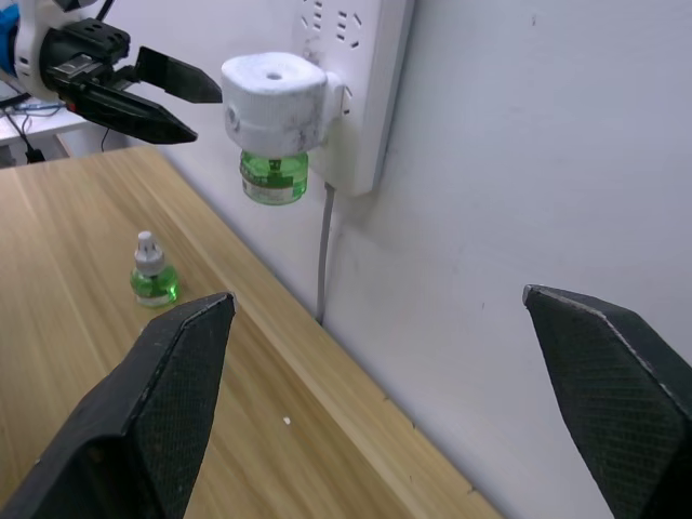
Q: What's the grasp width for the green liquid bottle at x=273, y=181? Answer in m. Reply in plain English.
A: In reality, the green liquid bottle at x=273, y=181 is 0.042 metres wide.
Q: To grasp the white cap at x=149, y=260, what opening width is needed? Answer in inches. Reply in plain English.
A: The real width of the white cap at x=149, y=260 is roughly 1.0 inches.
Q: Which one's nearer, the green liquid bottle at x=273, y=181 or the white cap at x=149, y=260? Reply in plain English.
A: Between the green liquid bottle at x=273, y=181 and the white cap at x=149, y=260, the one more in the foreground is the green liquid bottle.
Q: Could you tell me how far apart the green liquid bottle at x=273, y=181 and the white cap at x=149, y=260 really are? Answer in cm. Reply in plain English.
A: Going straight from the green liquid bottle at x=273, y=181 to the white cap at x=149, y=260 covers 19.0 centimetres.
